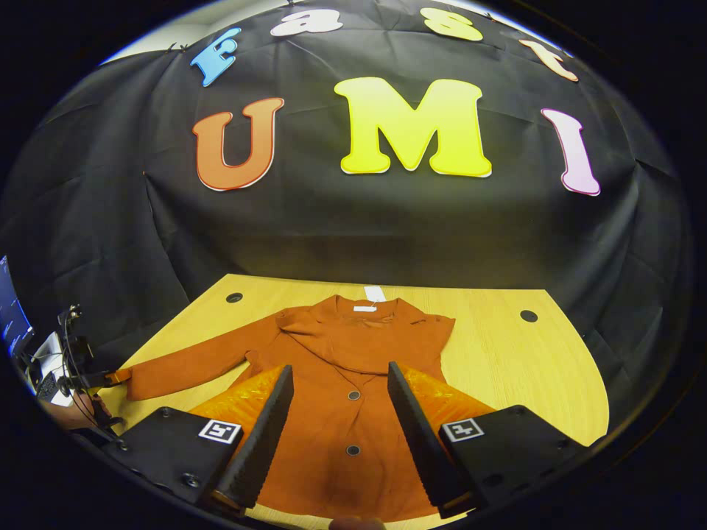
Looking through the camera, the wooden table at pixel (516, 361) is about 0.361 metres away.
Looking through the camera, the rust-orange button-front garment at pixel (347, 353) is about 0.433 metres away.
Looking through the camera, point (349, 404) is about 0.307 metres away.
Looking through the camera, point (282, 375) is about 0.124 metres away.
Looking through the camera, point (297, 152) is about 0.524 metres away.
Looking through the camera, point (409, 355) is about 0.425 metres away.
